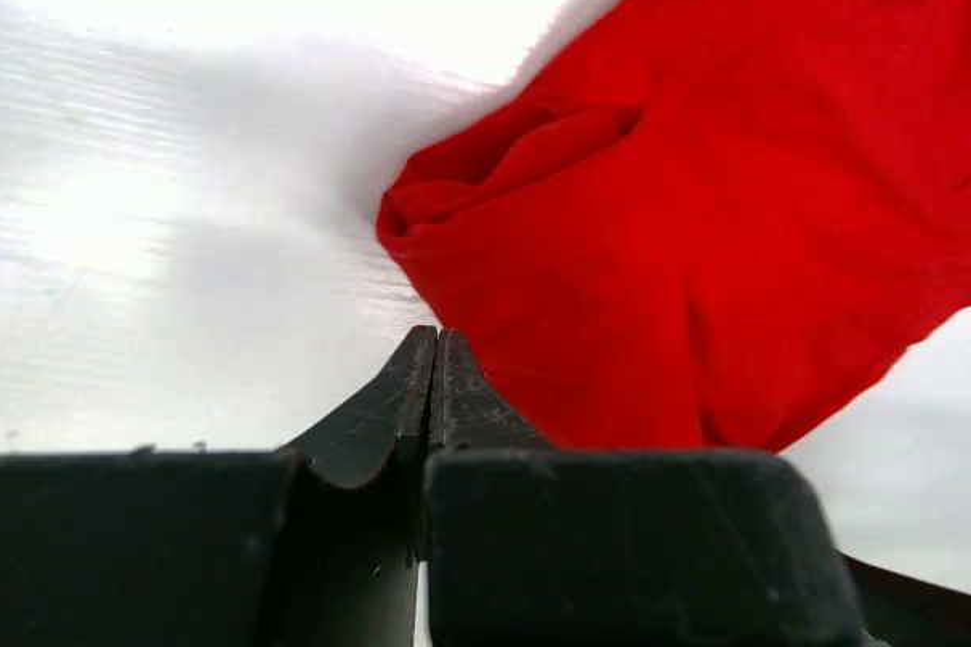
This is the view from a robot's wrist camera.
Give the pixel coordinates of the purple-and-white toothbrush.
I can't find the purple-and-white toothbrush in this picture.
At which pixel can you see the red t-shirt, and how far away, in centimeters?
(715, 199), 24 cm
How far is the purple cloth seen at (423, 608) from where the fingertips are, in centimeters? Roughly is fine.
I can't answer that: there isn't a purple cloth in the photo.
